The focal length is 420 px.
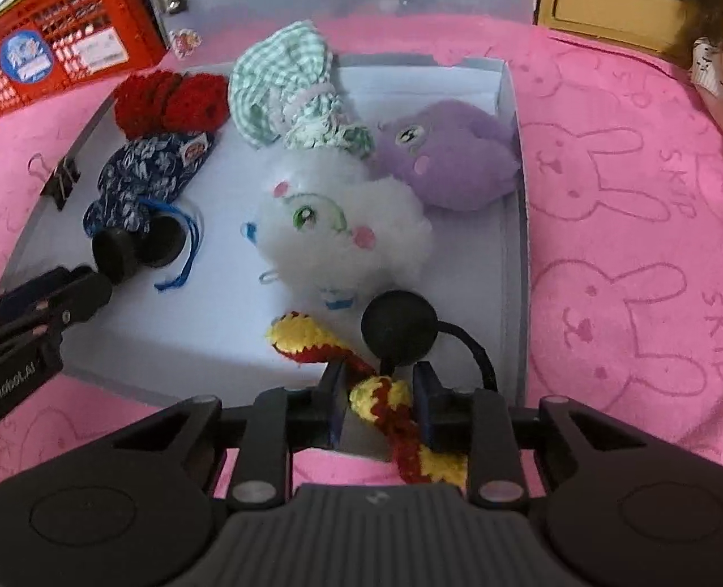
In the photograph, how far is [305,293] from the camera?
0.196 m

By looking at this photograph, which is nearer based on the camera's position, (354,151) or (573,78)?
(354,151)

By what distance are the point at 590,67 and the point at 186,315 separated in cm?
33.6

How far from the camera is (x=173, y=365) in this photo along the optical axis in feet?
0.653

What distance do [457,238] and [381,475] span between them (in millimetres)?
118

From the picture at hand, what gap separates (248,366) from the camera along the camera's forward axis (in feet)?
0.636

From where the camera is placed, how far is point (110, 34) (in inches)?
12.19

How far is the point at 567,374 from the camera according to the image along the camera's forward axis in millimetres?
174

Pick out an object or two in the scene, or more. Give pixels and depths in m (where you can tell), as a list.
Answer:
- purple plush (452,158): 0.186 m
- cord (398,328)
- white plush (339,226): 0.173 m

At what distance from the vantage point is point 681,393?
16.0cm

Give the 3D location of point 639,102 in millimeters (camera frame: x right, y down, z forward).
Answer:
(208, -141, 242)

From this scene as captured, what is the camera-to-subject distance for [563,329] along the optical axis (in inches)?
7.24

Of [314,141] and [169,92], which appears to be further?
[169,92]

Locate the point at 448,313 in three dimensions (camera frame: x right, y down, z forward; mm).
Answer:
(39, 9, 189)

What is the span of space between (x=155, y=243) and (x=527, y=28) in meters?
0.325

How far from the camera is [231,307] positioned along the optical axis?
0.208 m

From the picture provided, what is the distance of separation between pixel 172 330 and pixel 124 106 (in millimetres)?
171
